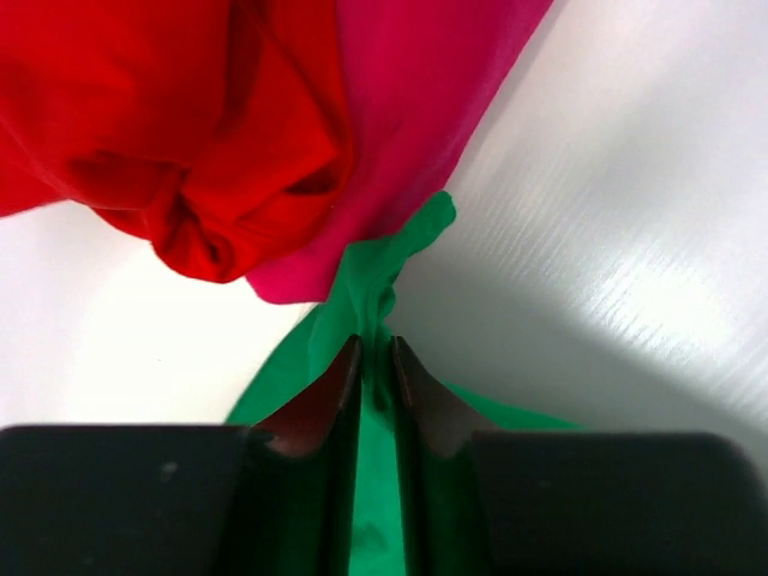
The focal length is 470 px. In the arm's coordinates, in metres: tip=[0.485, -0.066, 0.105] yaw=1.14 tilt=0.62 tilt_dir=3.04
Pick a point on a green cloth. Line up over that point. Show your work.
Green cloth: at (361, 300)
Spot straight below the gripper: (374, 348)
Gap right in the image ≈ -0.004 m
Gap up in the image ≈ 0.016 m
Image right, in the arm's axes = (cos(yaw), sin(yaw)) = (cos(1.14), sin(1.14)) = (0.418, 0.909)
Image up, in the arm's axes = (-sin(yaw), cos(yaw)) = (-0.909, 0.418)
Move = gap right × image right + gap up × image up = -0.004 × (0.418, 0.909) + 0.016 × (-0.909, 0.418) = (-0.016, 0.003) m
Goal = tip + move = (0.485, -0.066) + (-0.016, 0.003) = (0.469, -0.063) m
Length of the move = √((-0.016)² + 0.003²) = 0.016 m
Lined up to begin with (within 0.02 m)? 0.016 < 0.02, so yes
